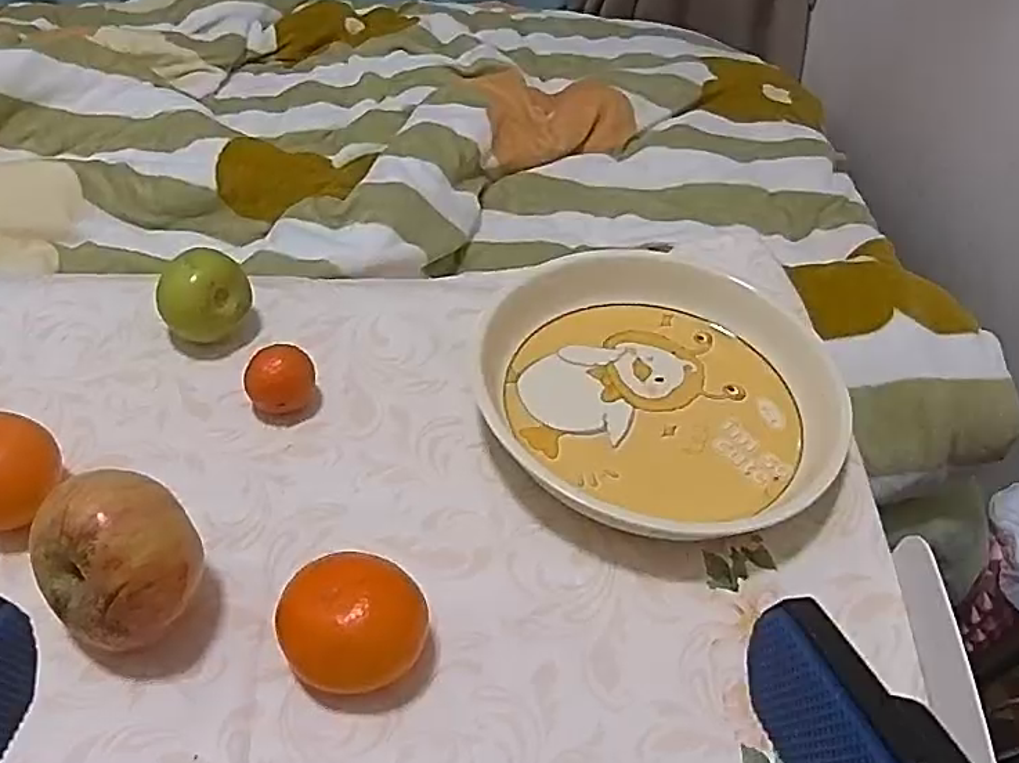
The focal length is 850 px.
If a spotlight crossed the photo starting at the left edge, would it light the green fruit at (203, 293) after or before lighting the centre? Before
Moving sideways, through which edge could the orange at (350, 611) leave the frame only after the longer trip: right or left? Right
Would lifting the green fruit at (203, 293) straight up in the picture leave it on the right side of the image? No
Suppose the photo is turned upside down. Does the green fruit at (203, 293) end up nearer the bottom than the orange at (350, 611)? Yes
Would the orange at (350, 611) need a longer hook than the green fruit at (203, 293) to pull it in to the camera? No
